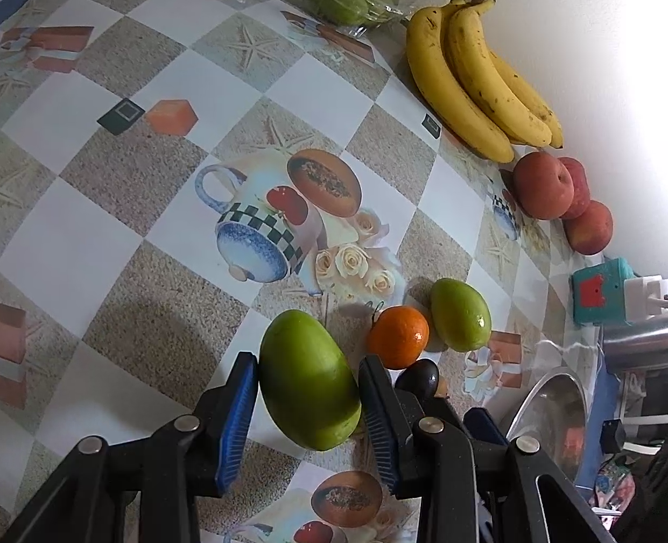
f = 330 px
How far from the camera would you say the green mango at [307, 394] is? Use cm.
Approx. 10.9 cm.
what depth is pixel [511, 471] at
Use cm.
Approx. 6.3 cm.
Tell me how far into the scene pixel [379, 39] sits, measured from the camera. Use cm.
Approx. 28.0 cm.
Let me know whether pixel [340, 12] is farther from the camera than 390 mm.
No.
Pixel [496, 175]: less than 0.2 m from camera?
No.
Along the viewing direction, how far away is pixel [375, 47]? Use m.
Approx. 0.273 m.
